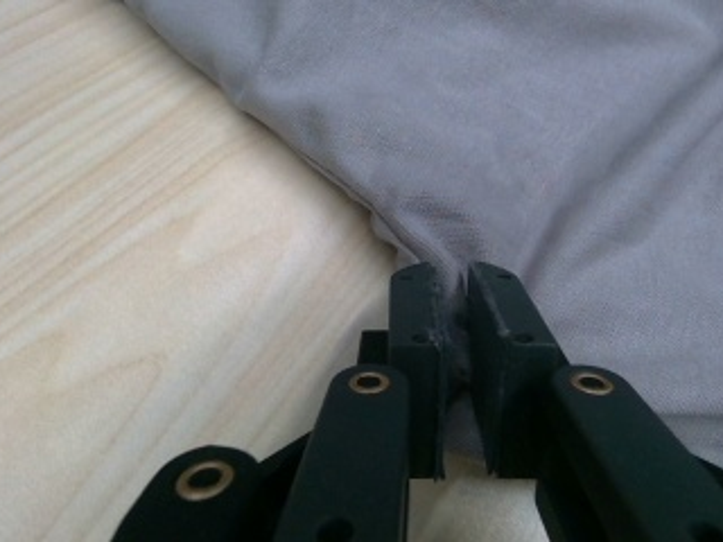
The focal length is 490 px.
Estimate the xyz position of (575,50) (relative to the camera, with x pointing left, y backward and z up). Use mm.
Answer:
(-70, -153, 72)

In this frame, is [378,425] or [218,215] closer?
[378,425]

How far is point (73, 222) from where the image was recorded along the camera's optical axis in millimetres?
130

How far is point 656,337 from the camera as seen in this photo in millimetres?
93

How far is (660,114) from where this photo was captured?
0.457 ft

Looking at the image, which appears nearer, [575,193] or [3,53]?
[575,193]

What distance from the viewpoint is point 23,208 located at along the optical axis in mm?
132

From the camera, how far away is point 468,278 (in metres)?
0.097

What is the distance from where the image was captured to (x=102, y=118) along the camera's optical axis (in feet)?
0.481

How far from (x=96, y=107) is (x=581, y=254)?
14.0 centimetres

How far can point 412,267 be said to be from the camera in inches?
3.83

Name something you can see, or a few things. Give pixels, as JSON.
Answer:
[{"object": "hem", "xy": [448, 296]}]

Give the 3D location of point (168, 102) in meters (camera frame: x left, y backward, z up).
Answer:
(0.056, -0.149, 0.049)

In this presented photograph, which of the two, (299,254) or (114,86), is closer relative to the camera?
(299,254)

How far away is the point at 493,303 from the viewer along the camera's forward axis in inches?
3.25

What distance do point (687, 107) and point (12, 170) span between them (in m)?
0.192

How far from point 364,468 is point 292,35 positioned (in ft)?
0.400

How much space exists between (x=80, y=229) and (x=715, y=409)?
14.8 centimetres
